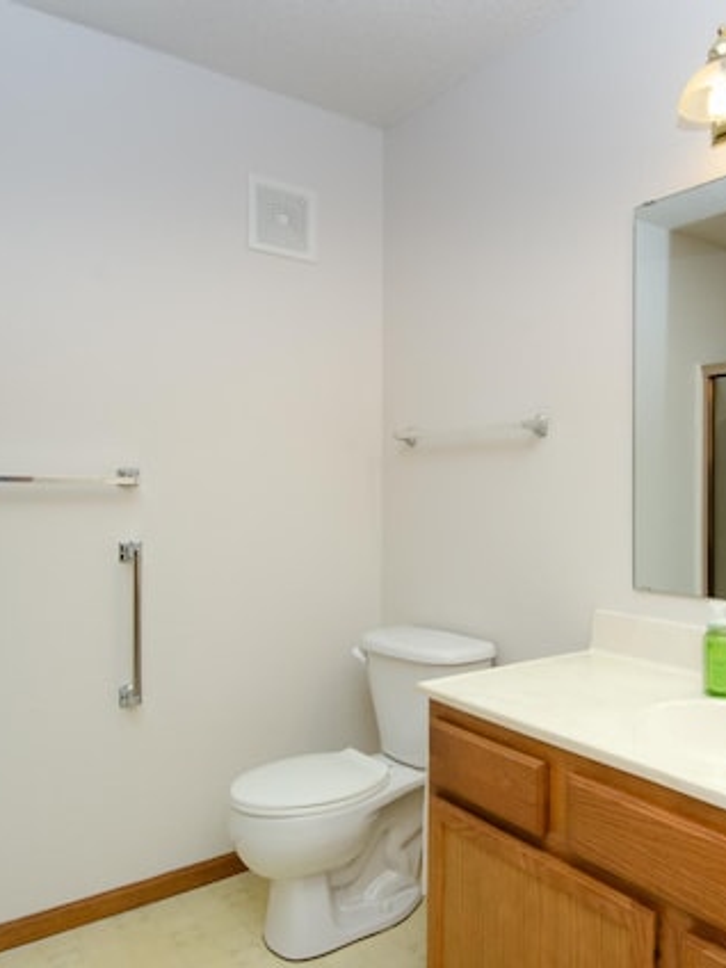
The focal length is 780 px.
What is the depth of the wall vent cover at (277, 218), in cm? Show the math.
Edges: (281, 183), (281, 255)
Real span ≈ 23.2 cm
Span in the image = 255 - 183 = 72 px
Depth = focal length × real span / span in the image = 780 × 23.2 / 72 = 251.3 cm
